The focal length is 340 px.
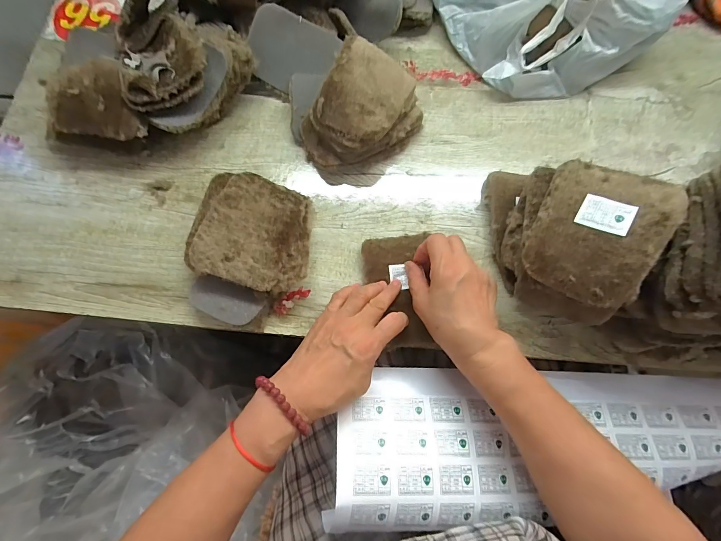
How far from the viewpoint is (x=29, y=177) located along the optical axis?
0.440 meters

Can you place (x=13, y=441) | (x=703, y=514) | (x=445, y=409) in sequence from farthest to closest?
1. (x=703, y=514)
2. (x=13, y=441)
3. (x=445, y=409)

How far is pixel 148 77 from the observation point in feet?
1.251

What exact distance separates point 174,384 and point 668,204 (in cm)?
74.3

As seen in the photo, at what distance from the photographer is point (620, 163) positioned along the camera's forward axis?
0.432 m

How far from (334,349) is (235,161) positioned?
0.944ft

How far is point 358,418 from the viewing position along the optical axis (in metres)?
0.327

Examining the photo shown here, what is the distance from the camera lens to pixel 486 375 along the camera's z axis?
30.0 cm

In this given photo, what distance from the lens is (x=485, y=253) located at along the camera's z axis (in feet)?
1.308

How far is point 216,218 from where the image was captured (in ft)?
1.187

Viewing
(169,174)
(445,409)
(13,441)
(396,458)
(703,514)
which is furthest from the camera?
(703,514)

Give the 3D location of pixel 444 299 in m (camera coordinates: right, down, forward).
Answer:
(0.078, 0.027, 0.315)

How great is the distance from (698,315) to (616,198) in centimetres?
12.0

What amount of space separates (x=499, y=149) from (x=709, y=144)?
269mm

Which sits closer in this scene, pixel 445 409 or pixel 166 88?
pixel 445 409

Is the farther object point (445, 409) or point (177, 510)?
point (445, 409)

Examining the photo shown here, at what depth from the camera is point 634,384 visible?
0.387m

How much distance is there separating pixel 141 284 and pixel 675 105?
2.370ft

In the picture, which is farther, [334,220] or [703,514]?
[703,514]

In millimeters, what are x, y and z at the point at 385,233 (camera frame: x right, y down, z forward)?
(30, -44, 406)

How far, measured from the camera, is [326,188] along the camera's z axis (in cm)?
43.4

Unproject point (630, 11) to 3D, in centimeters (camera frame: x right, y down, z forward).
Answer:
(31.5, -30.1, 39.5)

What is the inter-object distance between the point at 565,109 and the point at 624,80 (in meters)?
0.099
